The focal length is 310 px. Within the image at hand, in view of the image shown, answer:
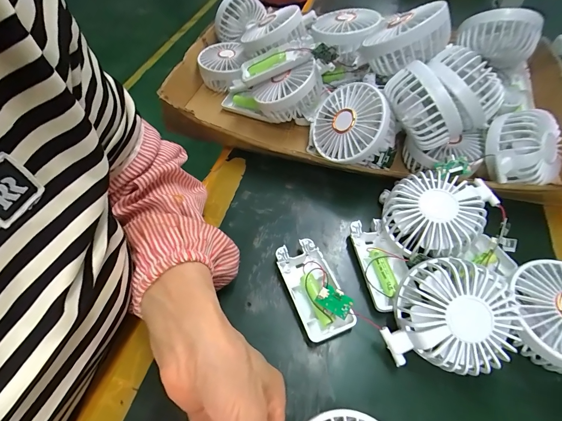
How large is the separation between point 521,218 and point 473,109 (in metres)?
0.175

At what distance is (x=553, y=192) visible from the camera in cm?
31.4

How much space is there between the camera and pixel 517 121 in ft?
1.029

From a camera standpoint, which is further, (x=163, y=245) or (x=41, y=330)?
(x=163, y=245)

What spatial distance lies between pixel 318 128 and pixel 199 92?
9.56 inches

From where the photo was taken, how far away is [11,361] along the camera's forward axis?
0.495 feet

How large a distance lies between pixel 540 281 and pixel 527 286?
1.2cm

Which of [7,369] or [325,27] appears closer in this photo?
[7,369]

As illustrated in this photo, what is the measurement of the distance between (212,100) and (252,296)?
338mm

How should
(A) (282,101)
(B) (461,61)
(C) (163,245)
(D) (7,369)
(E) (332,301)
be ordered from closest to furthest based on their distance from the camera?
1. (D) (7,369)
2. (C) (163,245)
3. (E) (332,301)
4. (B) (461,61)
5. (A) (282,101)

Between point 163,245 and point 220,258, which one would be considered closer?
point 163,245

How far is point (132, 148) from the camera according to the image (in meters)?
0.267

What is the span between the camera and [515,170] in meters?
0.311

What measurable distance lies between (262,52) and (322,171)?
17.8 centimetres

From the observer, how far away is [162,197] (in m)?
0.265

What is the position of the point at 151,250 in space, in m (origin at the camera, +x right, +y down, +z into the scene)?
(-0.100, 0.031, 0.238)

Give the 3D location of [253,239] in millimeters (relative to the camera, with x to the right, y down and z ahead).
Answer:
(-30, 31, 328)

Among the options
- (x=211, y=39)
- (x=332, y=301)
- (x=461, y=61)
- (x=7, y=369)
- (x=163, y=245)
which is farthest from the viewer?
(x=211, y=39)

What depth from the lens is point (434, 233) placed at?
0.274 meters

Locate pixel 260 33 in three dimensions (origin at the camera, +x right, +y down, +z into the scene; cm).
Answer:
(-2.7, -23.2, 39.9)

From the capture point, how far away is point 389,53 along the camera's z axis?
1.059 feet

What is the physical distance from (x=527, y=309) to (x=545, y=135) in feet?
0.593

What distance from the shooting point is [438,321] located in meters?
0.229
